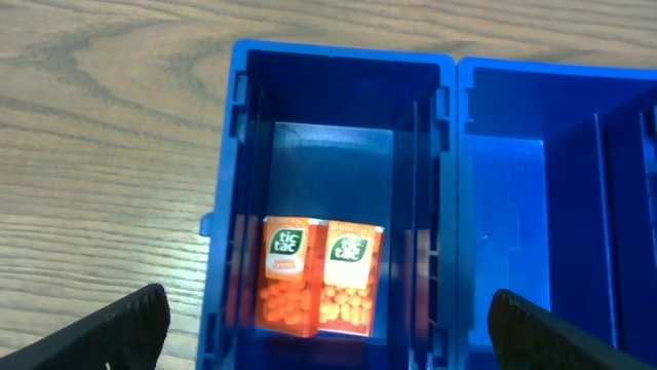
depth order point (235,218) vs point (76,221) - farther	point (76,221)
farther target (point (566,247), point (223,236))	point (566,247)
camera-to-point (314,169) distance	212 mm
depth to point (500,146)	221 mm
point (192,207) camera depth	218 mm
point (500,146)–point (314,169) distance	125 mm
